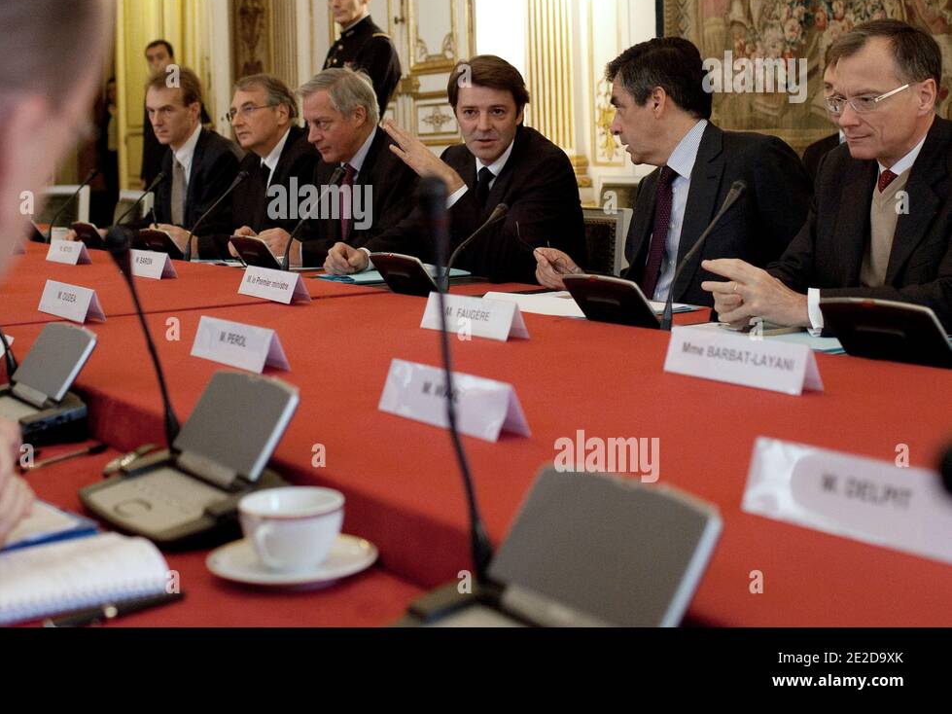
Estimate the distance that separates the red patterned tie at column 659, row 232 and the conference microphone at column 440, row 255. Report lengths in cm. ~226.7 cm
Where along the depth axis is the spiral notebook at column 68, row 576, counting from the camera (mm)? ~1680 mm
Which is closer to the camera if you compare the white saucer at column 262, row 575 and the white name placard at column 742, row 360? The white saucer
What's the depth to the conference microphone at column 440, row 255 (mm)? ~1668 mm
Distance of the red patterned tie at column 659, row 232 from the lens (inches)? ~151.7 in
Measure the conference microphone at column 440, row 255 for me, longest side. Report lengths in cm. ~36.6 cm
